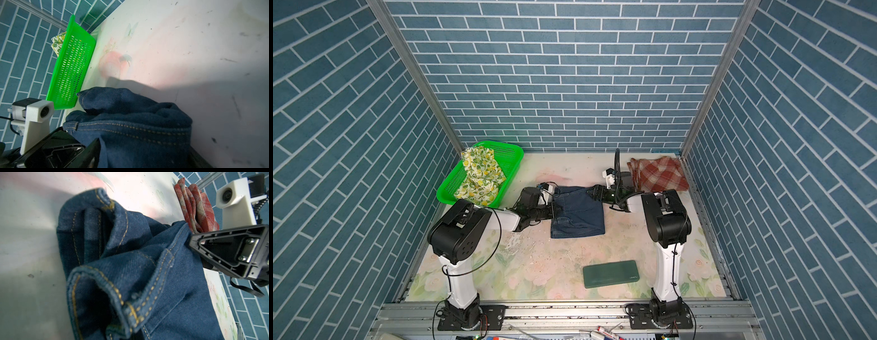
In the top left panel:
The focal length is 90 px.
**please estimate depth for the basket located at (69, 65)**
34.6 cm

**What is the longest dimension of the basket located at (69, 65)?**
30.9 cm

